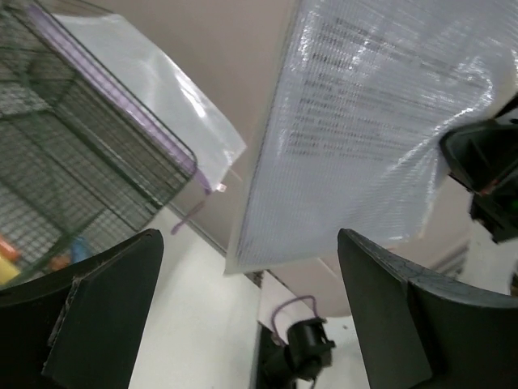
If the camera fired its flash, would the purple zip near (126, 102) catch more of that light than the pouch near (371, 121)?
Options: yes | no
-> no
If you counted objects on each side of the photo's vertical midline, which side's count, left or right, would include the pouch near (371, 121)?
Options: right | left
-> right
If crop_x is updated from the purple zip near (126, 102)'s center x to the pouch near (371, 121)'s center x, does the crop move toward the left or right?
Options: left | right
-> right
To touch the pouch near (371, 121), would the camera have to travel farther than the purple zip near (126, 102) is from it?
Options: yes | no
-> no
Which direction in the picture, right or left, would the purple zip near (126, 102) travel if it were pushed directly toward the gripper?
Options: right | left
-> right
